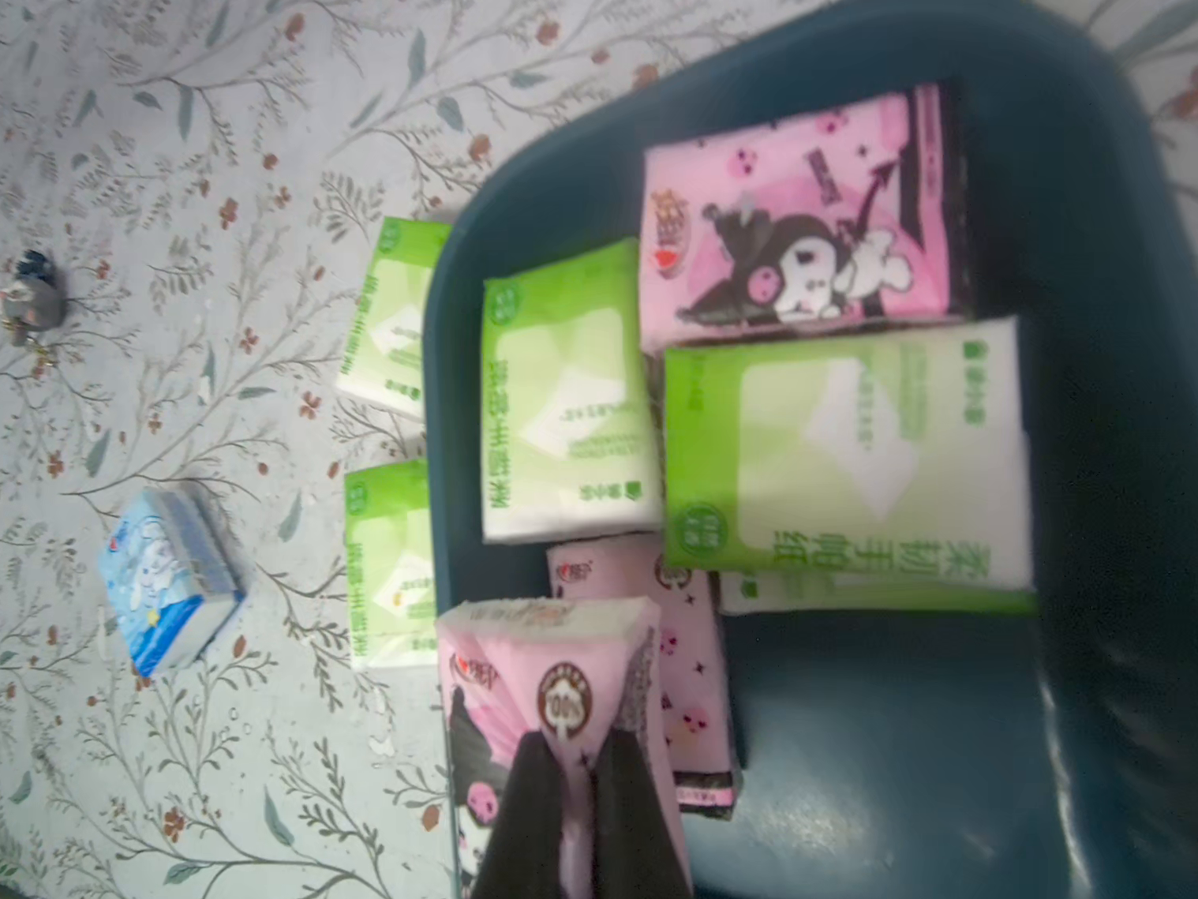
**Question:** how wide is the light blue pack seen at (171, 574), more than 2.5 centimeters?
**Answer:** yes

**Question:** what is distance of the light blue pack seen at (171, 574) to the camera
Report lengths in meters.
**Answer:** The camera is 0.26 meters from the light blue pack seen at (171, 574).

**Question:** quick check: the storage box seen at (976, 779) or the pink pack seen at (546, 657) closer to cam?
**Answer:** I'd say the pink pack.

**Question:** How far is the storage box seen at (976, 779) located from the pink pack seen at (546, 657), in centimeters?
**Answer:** I get 13 centimeters.

